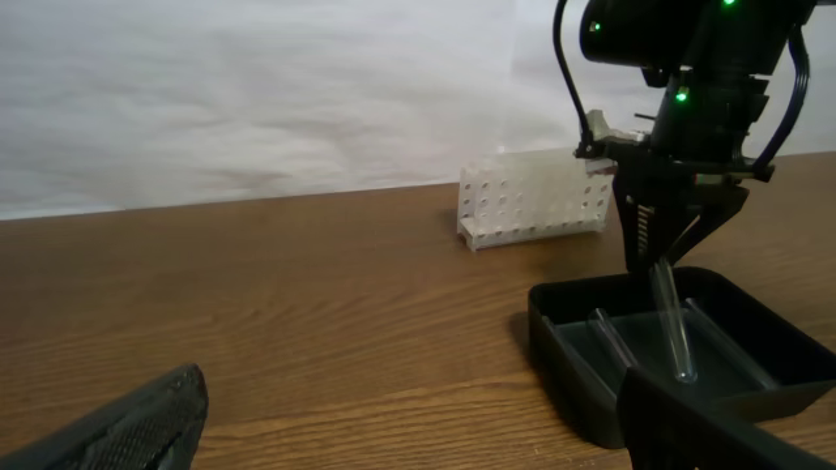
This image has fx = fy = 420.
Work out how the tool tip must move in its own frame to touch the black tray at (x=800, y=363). 27.1 cm right, then 14.3 cm down, then 17.7 cm forward
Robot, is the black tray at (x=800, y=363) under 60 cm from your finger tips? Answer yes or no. yes
